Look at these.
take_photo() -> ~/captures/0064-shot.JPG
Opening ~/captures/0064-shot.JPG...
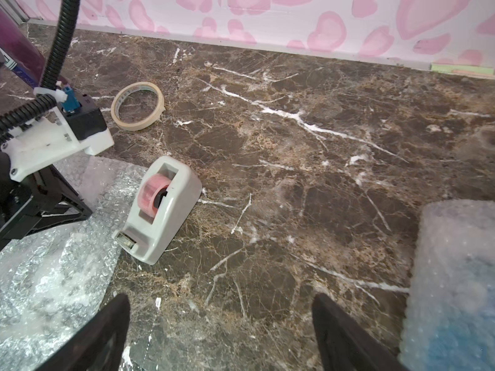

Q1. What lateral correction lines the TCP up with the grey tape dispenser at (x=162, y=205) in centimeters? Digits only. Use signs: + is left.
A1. +6.7

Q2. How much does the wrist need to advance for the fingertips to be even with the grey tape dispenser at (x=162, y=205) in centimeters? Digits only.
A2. 14.0

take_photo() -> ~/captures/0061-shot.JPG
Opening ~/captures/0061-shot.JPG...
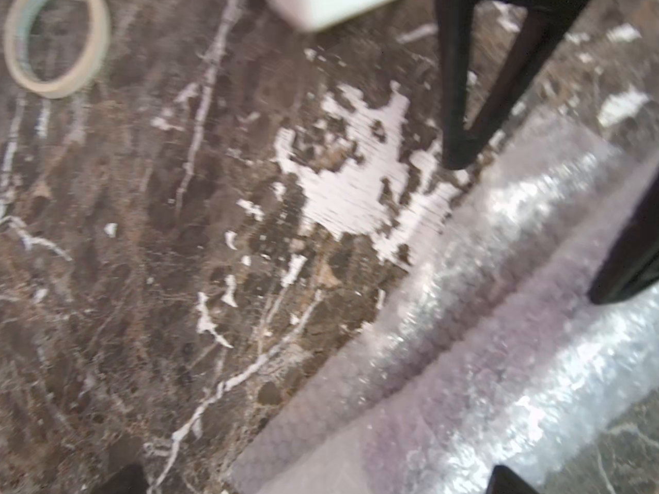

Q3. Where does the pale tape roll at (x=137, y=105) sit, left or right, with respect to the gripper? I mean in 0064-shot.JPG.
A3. left

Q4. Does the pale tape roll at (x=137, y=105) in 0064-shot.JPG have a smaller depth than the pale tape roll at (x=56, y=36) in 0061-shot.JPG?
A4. No.

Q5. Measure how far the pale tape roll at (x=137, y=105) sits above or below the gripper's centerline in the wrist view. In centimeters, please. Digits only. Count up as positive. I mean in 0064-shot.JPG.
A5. +4.3

